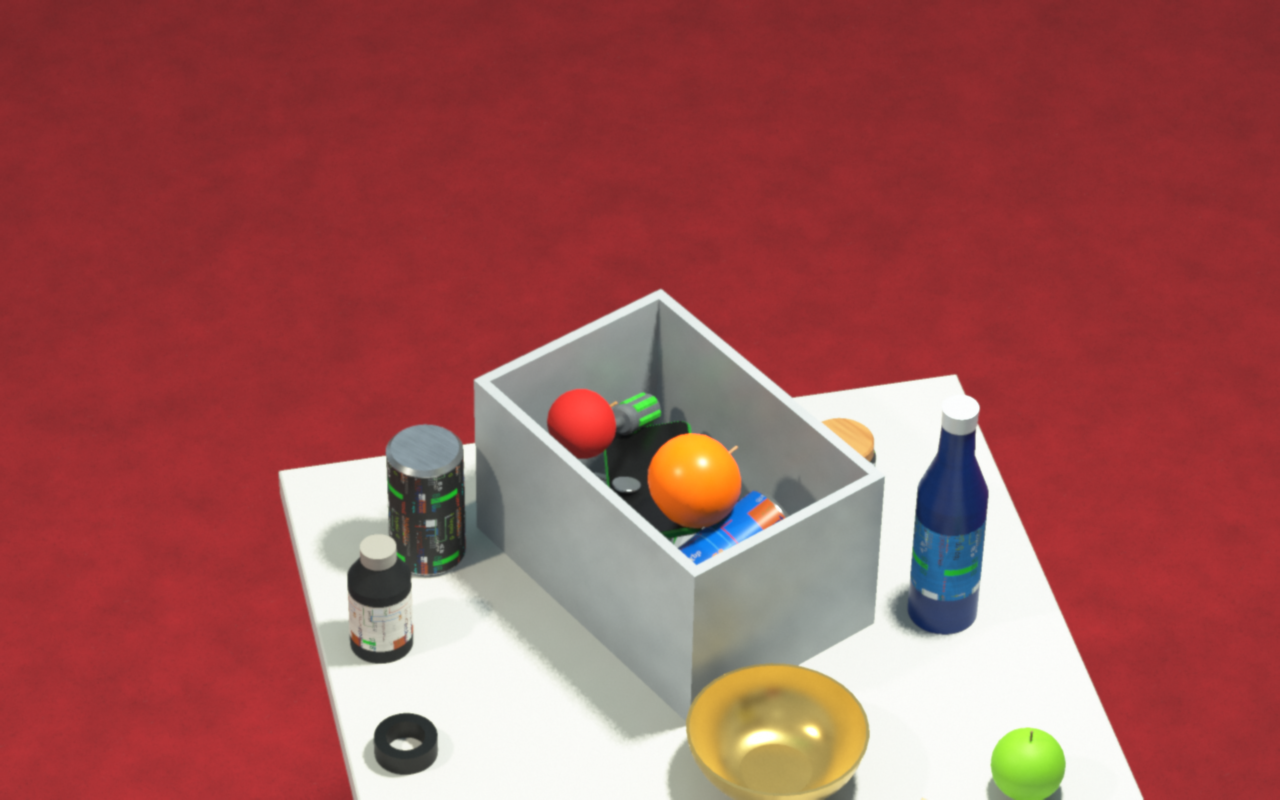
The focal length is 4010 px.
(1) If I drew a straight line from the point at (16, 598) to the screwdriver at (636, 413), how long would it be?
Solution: Somewhere around 1.1 m.
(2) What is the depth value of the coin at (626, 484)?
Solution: It's roughly 3.4 m from the lens.
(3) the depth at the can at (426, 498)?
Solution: Around 3.4 m.
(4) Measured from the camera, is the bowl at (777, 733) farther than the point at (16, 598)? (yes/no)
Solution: No
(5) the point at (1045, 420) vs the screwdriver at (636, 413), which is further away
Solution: The point at (1045, 420), by depth.
